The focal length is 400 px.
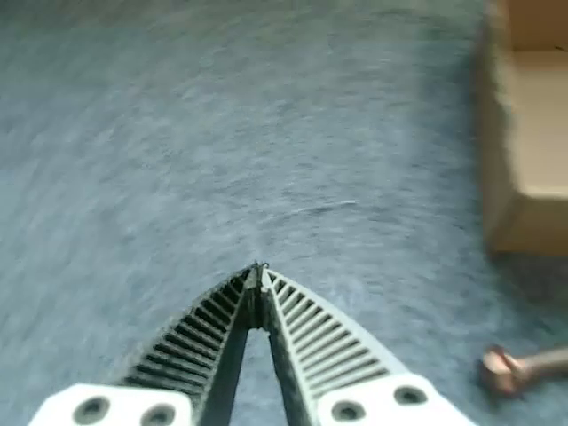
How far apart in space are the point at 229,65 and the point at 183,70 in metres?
0.04

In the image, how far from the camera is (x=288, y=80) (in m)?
0.28

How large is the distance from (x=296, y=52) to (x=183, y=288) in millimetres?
190

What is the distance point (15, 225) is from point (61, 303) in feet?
0.25

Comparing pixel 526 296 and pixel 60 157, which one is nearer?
pixel 526 296

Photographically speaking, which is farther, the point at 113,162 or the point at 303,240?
the point at 113,162

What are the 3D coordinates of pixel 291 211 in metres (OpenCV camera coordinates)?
(0.004, 0.000, 0.224)

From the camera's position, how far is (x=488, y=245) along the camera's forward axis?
18.5cm

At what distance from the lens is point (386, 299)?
0.616 feet

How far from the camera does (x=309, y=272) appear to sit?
7.99 inches

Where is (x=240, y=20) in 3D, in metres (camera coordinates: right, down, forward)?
(-0.036, -0.158, 0.332)

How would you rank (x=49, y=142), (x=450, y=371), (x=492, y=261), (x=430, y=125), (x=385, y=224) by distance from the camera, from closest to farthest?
(x=450, y=371), (x=492, y=261), (x=385, y=224), (x=430, y=125), (x=49, y=142)

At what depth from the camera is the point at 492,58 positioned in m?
0.20

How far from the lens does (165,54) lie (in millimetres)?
329

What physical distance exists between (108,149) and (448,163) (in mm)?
223

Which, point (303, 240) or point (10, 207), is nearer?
point (303, 240)

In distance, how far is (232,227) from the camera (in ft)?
0.74

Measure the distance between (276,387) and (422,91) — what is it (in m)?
0.19

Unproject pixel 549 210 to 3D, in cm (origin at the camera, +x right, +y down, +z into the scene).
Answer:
(10.0, -0.1, 15.1)

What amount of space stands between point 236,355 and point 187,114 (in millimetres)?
218

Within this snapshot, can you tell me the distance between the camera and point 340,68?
0.911ft

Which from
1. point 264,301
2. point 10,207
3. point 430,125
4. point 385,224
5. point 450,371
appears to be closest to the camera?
point 264,301

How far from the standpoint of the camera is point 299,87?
27.6 centimetres
